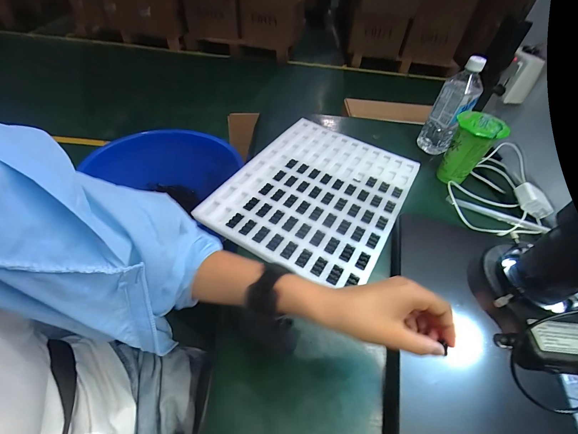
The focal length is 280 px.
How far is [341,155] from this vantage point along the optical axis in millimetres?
605

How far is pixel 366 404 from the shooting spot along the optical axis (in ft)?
1.032

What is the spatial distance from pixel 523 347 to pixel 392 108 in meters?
1.108

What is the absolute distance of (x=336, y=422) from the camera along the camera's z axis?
299 mm

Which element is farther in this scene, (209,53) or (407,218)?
(209,53)

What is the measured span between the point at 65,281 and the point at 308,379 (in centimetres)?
26.1

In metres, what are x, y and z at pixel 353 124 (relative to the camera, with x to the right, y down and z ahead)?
(0.165, -0.238, 0.717)

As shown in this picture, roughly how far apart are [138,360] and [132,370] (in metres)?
0.017

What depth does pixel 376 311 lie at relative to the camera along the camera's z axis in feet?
0.834

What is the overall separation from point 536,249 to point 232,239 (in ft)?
1.184

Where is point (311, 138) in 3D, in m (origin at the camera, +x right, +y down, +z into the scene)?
(0.050, -0.178, 0.634)

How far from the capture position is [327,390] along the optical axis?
318 mm

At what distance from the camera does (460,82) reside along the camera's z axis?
58.3cm

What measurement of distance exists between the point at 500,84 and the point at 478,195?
272 mm

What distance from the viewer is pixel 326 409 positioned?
0.306 m

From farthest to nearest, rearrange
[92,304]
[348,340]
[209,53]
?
[209,53], [348,340], [92,304]

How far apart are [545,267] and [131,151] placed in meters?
1.100

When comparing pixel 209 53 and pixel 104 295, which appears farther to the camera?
pixel 209 53

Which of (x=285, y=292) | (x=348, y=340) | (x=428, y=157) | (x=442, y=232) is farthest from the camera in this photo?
(x=428, y=157)

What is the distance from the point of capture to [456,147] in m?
0.536

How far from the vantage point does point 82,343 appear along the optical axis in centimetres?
37.5

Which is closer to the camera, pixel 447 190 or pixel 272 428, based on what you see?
pixel 272 428

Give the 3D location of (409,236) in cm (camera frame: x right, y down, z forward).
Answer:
(20.0, 3.3, 46.4)
